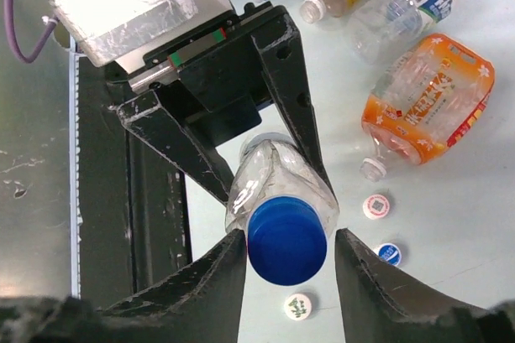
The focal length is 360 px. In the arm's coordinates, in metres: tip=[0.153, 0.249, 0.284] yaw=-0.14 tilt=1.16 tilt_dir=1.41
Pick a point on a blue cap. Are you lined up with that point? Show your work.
Blue cap: at (284, 232)
Where the gripper would land, going straight down: (289, 235)
Gap right in the image ≈ -0.002 m
Gap up in the image ≈ -0.002 m
Image right, in the arm's axes = (cos(yaw), sin(yaw)) = (cos(-0.14), sin(-0.14)) = (0.990, -0.140)
Image up, in the arm's axes = (-sin(yaw), cos(yaw)) = (0.140, 0.990)
Move = gap right × image right + gap up × image up = -0.002 × (0.990, -0.140) + (-0.002) × (0.140, 0.990) = (-0.002, -0.002) m
Target = tip + move = (0.153, 0.249) + (-0.002, -0.002) = (0.151, 0.247) m
Length of the move = √((-0.002)² + (-0.002)²) = 0.003 m
Lined up (within 0.02 m)? 0.003 < 0.02, so yes
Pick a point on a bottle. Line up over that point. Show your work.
Bottle: at (281, 207)
Where the gripper would land, going straight down: (289, 235)
Gap right in the image ≈ -0.003 m
Gap up in the image ≈ 0.008 m
Image right, in the arm's axes = (cos(yaw), sin(yaw)) = (cos(-0.14), sin(-0.14)) = (0.990, -0.140)
Image up, in the arm's axes = (-sin(yaw), cos(yaw)) = (0.140, 0.990)
Move = gap right × image right + gap up × image up = -0.003 × (0.990, -0.140) + 0.008 × (0.140, 0.990) = (-0.002, 0.008) m
Target = tip + move = (0.153, 0.249) + (-0.002, 0.008) = (0.151, 0.257) m
Length of the move = √((-0.002)² + 0.008²) = 0.008 m
Lined up already (within 0.02 m)? 0.008 < 0.02, so yes
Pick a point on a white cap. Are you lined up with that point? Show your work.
White cap: at (296, 306)
Where the gripper would land, going straight down: (289, 235)
Gap right in the image ≈ 0.014 m
Gap up in the image ≈ -0.037 m
Image right, in the arm's axes = (cos(yaw), sin(yaw)) = (cos(-0.14), sin(-0.14)) = (0.990, -0.140)
Image up, in the arm's axes = (-sin(yaw), cos(yaw)) = (0.140, 0.990)
Move = gap right × image right + gap up × image up = 0.014 × (0.990, -0.140) + (-0.037) × (0.140, 0.990) = (0.009, -0.039) m
Target = tip + move = (0.153, 0.249) + (0.009, -0.039) = (0.162, 0.210) m
Length of the move = √(0.009² + (-0.039)²) = 0.040 m
Lined up (within 0.02 m)? 0.040 ≥ 0.02, so no
